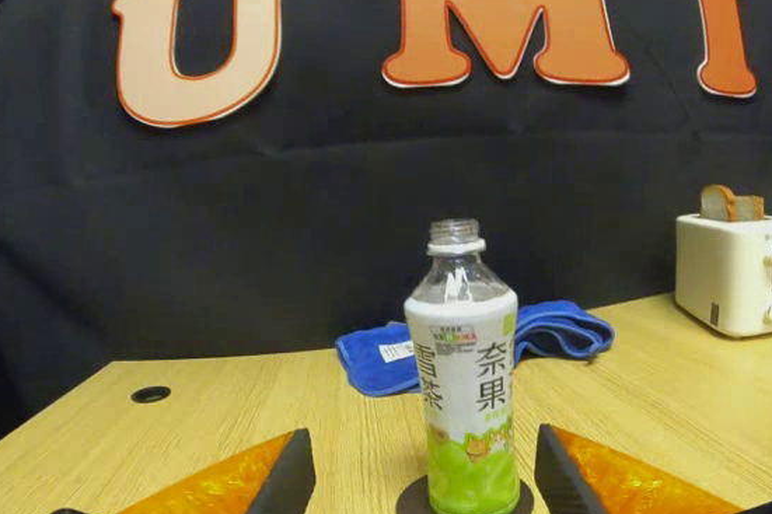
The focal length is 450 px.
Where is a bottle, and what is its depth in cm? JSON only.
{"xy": [464, 304], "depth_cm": 20.1}
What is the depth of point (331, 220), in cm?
56.0
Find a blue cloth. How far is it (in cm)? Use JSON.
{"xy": [563, 332], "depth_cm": 48.4}
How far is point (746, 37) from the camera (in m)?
0.540
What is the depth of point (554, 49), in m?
0.538
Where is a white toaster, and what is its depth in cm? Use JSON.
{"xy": [737, 272], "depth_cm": 43.8}
